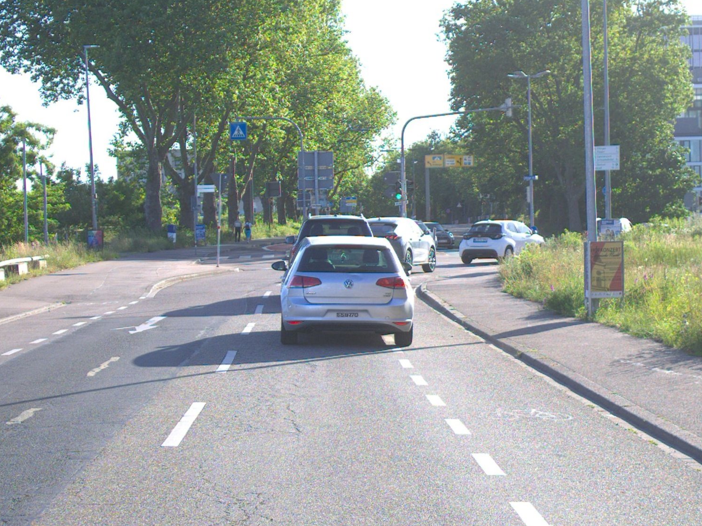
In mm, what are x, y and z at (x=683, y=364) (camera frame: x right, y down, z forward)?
(3714, 1128, 18068)

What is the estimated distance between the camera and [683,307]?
2341 cm

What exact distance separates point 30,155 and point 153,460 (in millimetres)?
53509

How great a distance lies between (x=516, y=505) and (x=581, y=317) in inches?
693

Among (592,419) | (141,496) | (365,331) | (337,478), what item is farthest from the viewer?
(365,331)

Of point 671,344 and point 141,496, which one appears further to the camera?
point 671,344

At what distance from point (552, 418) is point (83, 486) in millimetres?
5145

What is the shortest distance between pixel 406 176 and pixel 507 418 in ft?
191

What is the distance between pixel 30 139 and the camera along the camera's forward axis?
63.7m

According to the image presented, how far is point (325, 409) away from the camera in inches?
564

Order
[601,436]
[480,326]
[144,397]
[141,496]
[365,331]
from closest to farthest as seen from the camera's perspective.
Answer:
1. [141,496]
2. [601,436]
3. [144,397]
4. [365,331]
5. [480,326]

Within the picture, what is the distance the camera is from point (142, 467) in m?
10.6

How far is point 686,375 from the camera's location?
55.3 ft

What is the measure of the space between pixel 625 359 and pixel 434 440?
290 inches

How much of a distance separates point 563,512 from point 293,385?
7570 millimetres

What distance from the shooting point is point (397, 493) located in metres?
9.71

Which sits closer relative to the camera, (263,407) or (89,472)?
(89,472)

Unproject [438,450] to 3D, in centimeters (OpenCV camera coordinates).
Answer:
(63, 133, 1153)

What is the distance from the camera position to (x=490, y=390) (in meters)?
16.3

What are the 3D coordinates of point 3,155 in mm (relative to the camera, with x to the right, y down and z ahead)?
(-13627, -4188, 63465)

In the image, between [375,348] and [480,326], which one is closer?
[375,348]

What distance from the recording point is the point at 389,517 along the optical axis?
8857 millimetres

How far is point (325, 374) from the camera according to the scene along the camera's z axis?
17821mm
